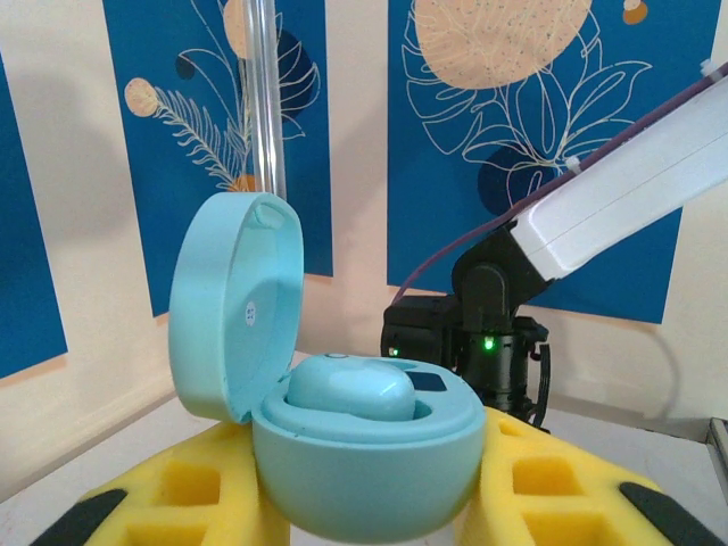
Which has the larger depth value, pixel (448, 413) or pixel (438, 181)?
pixel (438, 181)

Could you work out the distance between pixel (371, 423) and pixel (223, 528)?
2.6 cm

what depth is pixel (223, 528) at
6.0 cm

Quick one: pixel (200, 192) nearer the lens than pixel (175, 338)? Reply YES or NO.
NO

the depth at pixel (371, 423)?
7.2 cm

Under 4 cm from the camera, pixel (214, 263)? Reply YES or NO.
NO

